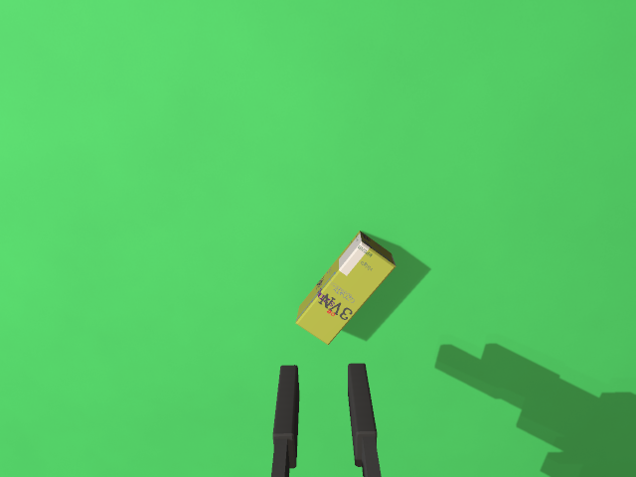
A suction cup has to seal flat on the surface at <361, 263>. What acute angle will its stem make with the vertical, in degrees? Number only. 0
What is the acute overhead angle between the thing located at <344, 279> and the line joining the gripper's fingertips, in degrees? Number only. 53
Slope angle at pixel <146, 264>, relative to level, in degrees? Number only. 0
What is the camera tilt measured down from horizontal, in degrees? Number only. 72
